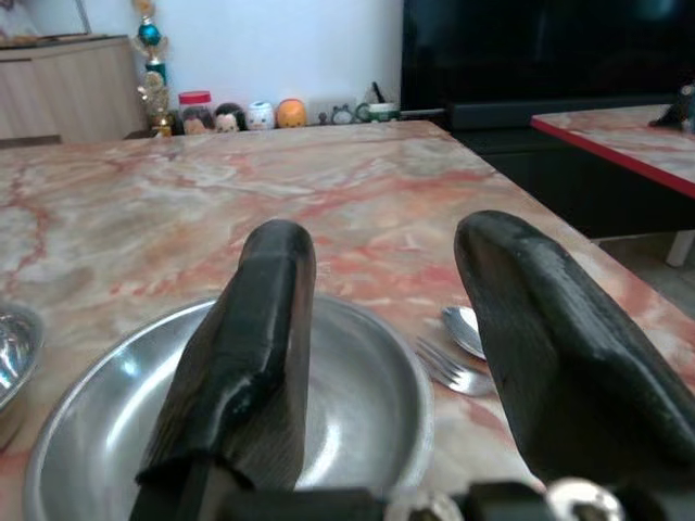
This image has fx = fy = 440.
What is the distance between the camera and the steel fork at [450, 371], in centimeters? 27.7 centimeters
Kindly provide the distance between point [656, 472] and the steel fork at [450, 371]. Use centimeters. 22.2 centimeters
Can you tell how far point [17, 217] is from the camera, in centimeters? 54.4 centimeters
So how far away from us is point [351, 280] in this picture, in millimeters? 382 millimeters
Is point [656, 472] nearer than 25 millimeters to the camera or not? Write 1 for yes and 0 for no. 0
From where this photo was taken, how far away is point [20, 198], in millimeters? 604 millimeters
